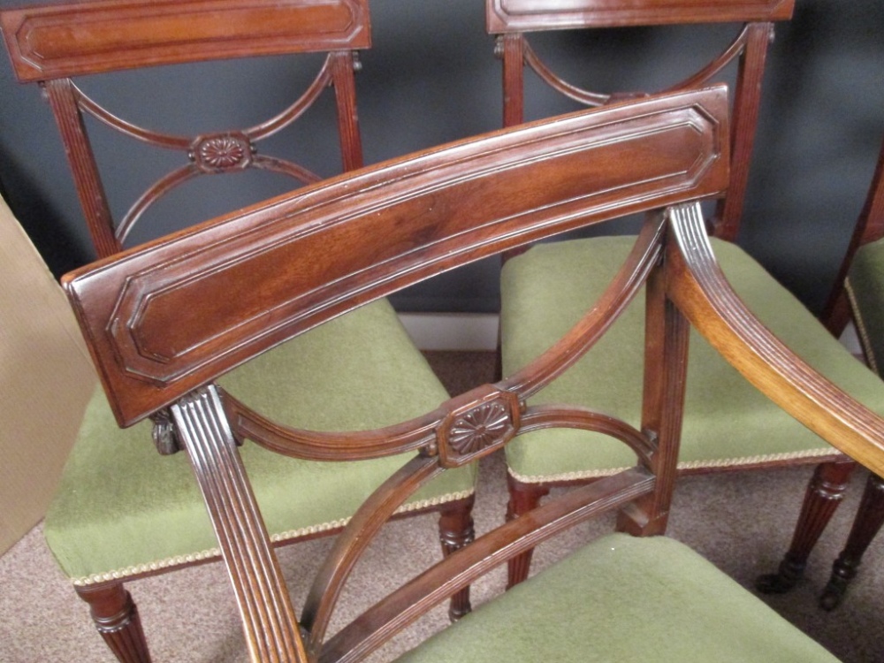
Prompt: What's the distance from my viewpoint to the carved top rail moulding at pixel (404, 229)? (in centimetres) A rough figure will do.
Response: It's about 81cm away.

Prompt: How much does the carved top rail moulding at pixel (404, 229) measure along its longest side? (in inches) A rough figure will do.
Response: Looks like 20in.

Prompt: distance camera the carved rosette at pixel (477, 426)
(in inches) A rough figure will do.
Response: 35in or so.

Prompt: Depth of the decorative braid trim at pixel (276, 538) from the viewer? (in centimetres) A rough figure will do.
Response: Maybe 115cm.

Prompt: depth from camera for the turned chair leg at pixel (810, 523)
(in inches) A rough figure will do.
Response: The camera is 53in from the turned chair leg at pixel (810, 523).

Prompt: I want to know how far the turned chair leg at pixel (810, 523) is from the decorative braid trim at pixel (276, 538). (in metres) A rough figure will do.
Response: The distance is about 0.69m.

